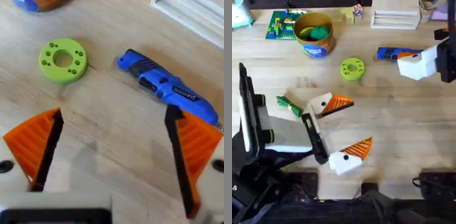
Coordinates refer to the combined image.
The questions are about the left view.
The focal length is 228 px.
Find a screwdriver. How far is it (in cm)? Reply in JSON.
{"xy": [170, 88], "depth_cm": 40.3}
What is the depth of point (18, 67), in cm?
44.9
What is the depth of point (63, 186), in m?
0.388
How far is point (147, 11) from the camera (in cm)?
50.4
